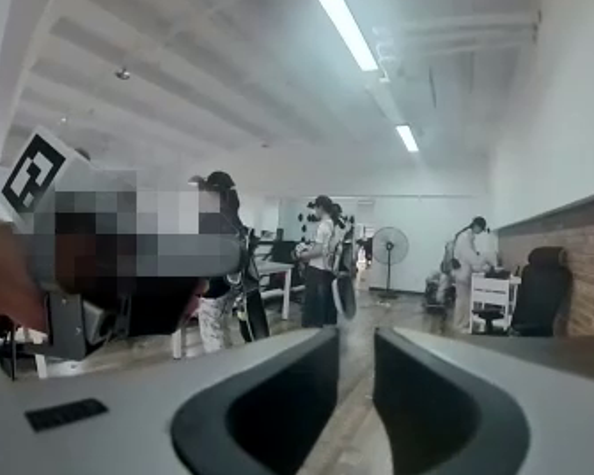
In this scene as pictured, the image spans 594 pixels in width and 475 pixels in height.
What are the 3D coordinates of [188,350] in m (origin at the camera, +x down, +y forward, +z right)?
(1.119, 2.597, -1.086)

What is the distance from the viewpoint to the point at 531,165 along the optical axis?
5.863ft

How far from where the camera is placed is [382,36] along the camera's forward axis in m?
1.71

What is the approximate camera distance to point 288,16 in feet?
7.36

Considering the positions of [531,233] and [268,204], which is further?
[268,204]

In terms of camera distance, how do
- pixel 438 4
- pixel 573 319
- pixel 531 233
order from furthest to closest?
pixel 531 233 → pixel 438 4 → pixel 573 319

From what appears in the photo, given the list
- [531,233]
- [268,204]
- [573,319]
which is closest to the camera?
[573,319]

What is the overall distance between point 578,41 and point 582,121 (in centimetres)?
43.3

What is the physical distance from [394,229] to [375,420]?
410.2cm

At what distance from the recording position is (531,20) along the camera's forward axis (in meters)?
1.04

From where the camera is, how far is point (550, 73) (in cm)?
106.6

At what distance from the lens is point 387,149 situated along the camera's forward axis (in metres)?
5.06

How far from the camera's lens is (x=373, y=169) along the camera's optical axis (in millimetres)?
5200

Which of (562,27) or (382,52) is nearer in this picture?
(562,27)

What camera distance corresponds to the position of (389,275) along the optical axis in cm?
525.1

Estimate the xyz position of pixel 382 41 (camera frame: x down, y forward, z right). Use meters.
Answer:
(-1.621, 1.766, 0.653)

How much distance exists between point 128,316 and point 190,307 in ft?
0.15

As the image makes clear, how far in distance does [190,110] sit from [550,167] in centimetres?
545.2

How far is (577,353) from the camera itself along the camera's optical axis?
655 millimetres

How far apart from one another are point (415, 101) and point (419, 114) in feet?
1.29

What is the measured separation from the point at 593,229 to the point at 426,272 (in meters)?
4.07

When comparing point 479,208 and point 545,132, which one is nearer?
point 545,132

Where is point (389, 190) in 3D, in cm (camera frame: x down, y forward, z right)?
(-93.5, 508.1, 184.9)
